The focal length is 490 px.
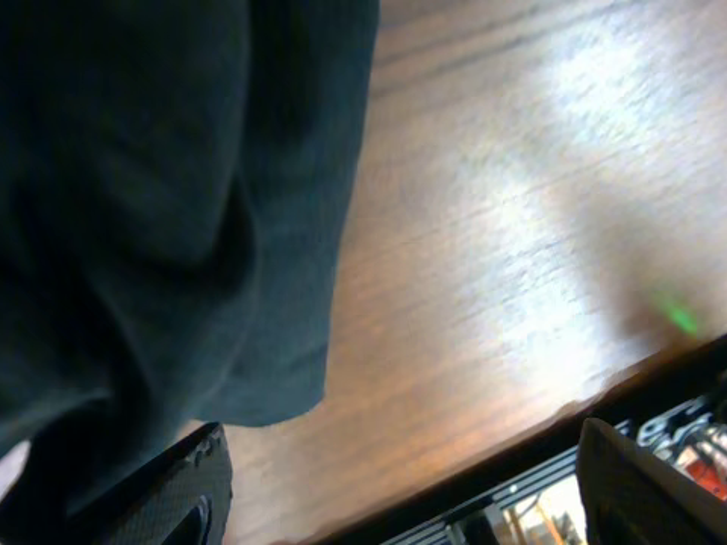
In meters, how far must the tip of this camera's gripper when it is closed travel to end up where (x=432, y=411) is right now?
0.23

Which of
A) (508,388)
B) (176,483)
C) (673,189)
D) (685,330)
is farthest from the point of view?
(685,330)

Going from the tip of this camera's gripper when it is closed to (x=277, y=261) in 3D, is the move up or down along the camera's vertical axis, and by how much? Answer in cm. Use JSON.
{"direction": "up", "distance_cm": 3.8}

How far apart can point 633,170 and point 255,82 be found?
0.614 feet

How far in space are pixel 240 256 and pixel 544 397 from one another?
0.27m

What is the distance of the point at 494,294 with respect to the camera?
0.845 feet

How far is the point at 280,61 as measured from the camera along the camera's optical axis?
135 millimetres

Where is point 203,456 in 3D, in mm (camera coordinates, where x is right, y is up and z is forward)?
(-27, -32, 87)

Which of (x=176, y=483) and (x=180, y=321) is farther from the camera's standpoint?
(x=180, y=321)

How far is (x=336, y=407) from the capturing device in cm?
27.9

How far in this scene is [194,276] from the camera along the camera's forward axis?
0.496ft

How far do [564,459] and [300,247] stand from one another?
12.86 inches

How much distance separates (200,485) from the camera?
0.09 metres

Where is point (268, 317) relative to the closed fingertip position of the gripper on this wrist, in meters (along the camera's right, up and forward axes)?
(-0.041, 0.018, 0.086)

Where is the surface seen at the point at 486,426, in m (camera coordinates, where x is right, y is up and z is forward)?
(0.090, -0.111, 0.349)

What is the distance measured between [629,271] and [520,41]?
0.17m

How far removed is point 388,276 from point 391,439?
0.14 metres

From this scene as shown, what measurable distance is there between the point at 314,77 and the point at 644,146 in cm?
16.9

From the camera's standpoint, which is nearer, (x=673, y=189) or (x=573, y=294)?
(x=673, y=189)

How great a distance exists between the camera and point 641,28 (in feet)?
0.60

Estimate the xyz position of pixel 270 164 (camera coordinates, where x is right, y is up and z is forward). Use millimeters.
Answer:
(-27, 32, 150)

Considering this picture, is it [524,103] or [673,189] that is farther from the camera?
[673,189]

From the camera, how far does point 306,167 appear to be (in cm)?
15.4

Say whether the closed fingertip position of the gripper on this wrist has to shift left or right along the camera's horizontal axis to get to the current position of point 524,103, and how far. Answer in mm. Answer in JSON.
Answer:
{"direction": "right", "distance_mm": 56}

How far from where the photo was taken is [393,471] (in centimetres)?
34.8

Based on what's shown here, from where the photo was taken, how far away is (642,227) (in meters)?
0.26

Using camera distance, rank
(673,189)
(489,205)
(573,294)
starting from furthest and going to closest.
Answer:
(573,294), (673,189), (489,205)
